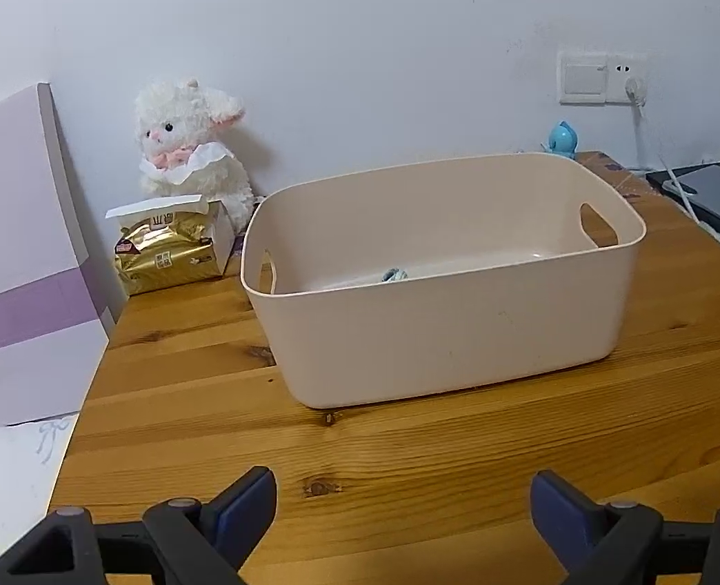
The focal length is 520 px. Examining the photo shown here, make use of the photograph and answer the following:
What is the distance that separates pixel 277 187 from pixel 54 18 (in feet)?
1.54

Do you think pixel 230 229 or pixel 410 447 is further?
pixel 230 229

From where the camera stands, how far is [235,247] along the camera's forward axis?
671 mm

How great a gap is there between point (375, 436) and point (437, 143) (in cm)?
56.0

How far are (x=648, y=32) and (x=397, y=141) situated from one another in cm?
48.3

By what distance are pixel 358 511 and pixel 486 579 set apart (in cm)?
9.7

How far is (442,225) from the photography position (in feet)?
1.69

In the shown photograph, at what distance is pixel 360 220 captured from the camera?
0.51 metres

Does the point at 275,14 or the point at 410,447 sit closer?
the point at 410,447

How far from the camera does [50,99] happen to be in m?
0.66

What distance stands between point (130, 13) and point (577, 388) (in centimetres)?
75.1

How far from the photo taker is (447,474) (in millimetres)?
331

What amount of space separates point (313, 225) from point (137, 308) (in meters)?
0.25

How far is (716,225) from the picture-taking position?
65.9 cm

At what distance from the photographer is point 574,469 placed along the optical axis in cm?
31.4

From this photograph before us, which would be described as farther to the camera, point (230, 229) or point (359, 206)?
point (230, 229)

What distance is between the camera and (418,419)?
37.7 centimetres

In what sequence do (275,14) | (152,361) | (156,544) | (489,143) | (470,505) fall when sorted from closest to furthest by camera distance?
(156,544), (470,505), (152,361), (275,14), (489,143)

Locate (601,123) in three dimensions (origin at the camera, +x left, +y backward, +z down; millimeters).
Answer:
(-409, -794, -304)

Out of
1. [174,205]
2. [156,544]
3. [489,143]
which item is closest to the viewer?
[156,544]

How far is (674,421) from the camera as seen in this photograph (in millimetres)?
328

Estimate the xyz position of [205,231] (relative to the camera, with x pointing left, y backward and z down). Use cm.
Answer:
(18.5, -59.6, -7.5)

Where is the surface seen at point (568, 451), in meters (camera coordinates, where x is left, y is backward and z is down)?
(-0.146, -0.328, 0.109)
